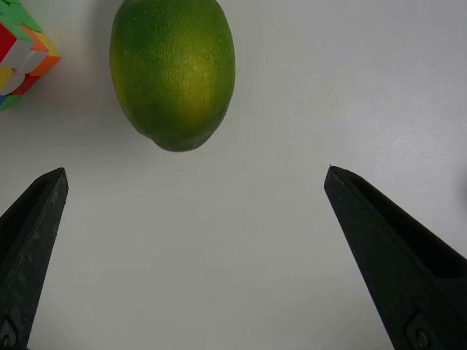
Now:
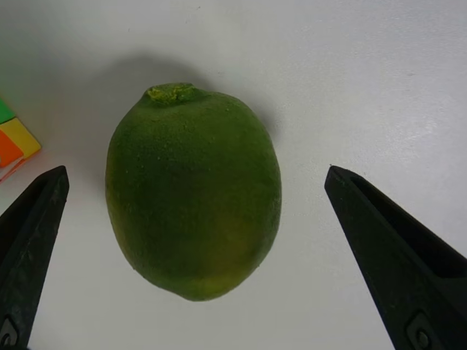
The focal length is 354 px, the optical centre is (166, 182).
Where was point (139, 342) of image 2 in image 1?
[137, 237]
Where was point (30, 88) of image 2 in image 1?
[54, 9]
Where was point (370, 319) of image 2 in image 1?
[326, 200]
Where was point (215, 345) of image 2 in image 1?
[201, 235]
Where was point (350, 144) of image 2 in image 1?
[295, 43]
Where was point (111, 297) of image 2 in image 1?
[114, 193]
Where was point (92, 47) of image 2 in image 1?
out of view
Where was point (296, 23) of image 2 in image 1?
out of view
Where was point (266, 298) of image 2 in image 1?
[241, 185]
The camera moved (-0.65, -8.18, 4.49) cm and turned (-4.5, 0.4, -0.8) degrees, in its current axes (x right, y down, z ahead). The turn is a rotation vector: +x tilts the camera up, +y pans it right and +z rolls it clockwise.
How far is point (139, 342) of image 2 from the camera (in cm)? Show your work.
In image 1: (137, 237)
Lens distortion: small
Without the rotation = (137, 237) rotated by (4.5, -0.4, 0.8) degrees = (134, 208)
Disparity in y = 208 - 342 = -134 px
Pixels from centre = 208 - 182 = 26 px
Depth = (focal length * move down - pixels from centre * move ahead) / disparity = (354 * (-8.18) - 26 * 4.49) / (-134) = (-2895.72 - 116.74) / (-134) = -3012.46 / (-134) = 22.5 cm
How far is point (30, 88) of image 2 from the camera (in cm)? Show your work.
In image 1: (54, 9)
Lens distortion: small
Without the rotation = (54, 9) rotated by (4.5, -0.4, 0.8) degrees = (49, -29)
Disparity in y = -29 - 88 = -117 px
Pixels from centre = -29 - 182 = -211 px
Depth = (focal length * move down - pixels from centre * move ahead) / disparity = (354 * (-8.18) - (-211) * 4.49) / (-117) = (-2895.72 - (-947.39)) / (-117) = -1948.33 / (-117) = 16.7 cm
